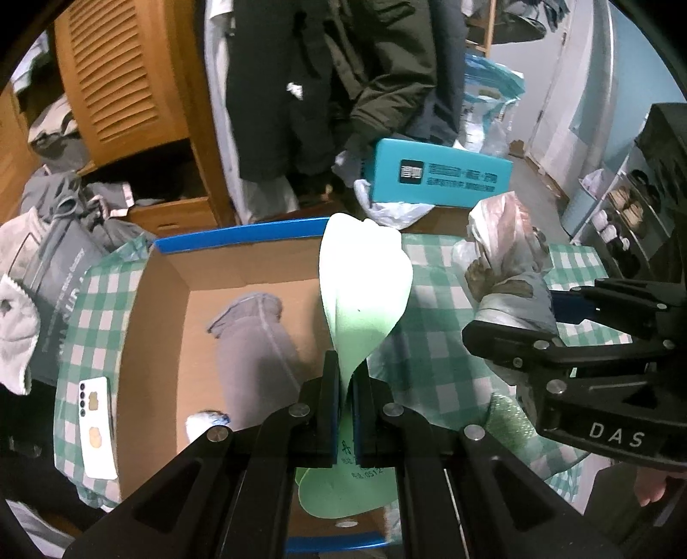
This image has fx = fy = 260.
The camera sees pixel 370,333 at a depth of 11 cm.
Between the cardboard box at 159,301 and pixel 360,421, the one closer to the camera is pixel 360,421.
The z-distance from the camera to the grey garment at 253,343 is 25 cm.
The picture puts pixel 485,199 at a depth of 14 cm.
Judging by eye, pixel 154,334 is 24 cm from the camera.
Comparing how far pixel 425,97 and pixel 235,413 are from the camera, the nearer is pixel 235,413.
Pixel 478,162 sits 48 cm from the camera.
